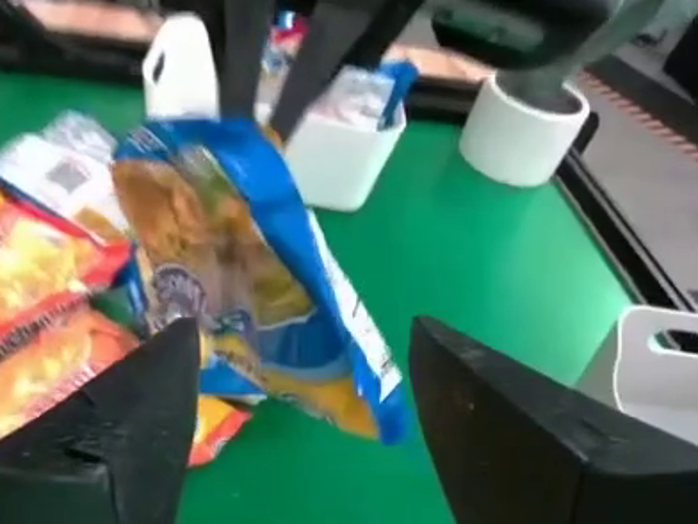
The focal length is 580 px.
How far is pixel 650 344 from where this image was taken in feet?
1.200

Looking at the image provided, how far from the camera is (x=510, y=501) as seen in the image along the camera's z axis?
0.078 m

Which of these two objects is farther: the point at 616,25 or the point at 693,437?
the point at 616,25

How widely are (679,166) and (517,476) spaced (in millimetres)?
3026

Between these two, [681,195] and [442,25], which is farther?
[681,195]

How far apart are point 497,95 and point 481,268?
169 millimetres

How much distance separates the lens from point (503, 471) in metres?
0.080

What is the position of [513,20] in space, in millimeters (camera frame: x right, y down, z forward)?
(52, -78, 196)

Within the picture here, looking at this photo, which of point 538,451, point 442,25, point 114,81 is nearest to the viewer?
point 538,451

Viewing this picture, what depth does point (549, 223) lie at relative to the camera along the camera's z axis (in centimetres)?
53.5

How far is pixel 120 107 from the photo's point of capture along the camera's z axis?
0.498 m

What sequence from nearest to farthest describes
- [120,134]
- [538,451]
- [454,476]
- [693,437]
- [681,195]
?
[538,451], [454,476], [693,437], [120,134], [681,195]

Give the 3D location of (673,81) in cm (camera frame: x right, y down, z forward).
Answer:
(179.8, -101.6, 351.5)

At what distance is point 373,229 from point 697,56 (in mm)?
3640

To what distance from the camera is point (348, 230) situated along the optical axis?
1.503 ft

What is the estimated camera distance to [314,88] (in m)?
0.168

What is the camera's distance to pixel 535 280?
0.473 meters

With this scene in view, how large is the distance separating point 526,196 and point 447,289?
16.8 centimetres

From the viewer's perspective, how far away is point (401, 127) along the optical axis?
0.425 metres

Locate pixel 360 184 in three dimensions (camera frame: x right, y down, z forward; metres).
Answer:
(0.007, -0.059, 0.451)

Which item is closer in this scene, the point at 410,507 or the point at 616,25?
the point at 410,507

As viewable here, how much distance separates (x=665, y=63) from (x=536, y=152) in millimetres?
3665

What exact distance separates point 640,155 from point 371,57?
111.47 inches
